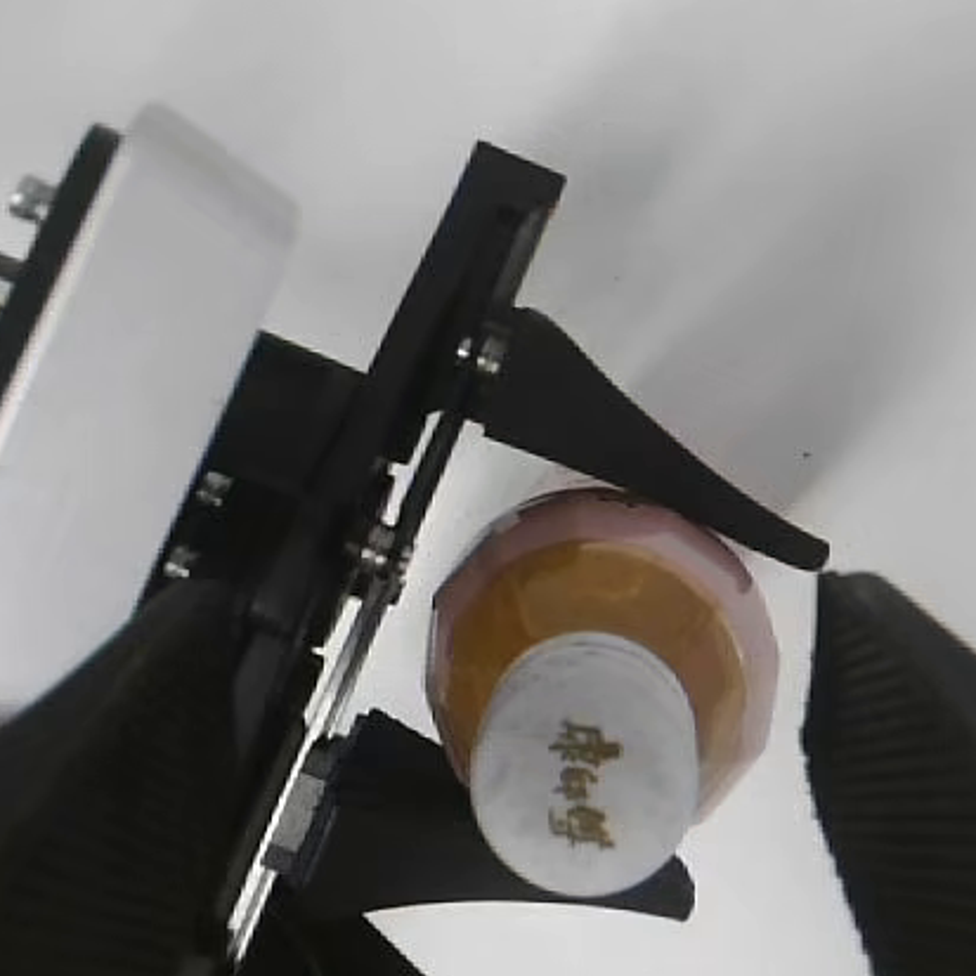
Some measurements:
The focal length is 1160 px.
**How far is the bottle in front of your fingers, counting only the gripper's forward direction? Report lengths in cm.**
2.1 cm

**Can you confirm the jaws are lined up with the white cap to within 5 cm?**
yes

**Advance the TCP 3 cm along its approach direction: would it remain short of the white cap?**
no

**what sideways move puts the gripper in line with the bottle? Report lengths in cm.**
right: 1.0 cm

